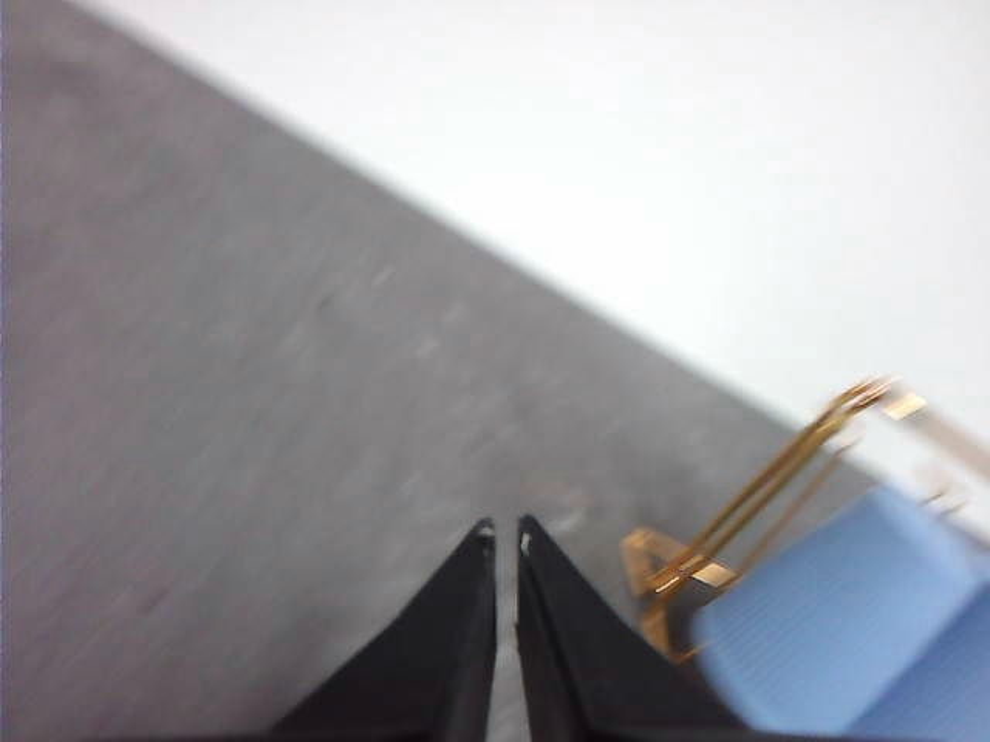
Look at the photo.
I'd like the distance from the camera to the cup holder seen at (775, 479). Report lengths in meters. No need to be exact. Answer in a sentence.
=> It's 0.37 meters away.
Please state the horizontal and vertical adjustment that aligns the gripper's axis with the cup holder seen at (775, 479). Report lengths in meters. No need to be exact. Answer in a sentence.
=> Shift 0.14 meters right and 0.11 meters down.
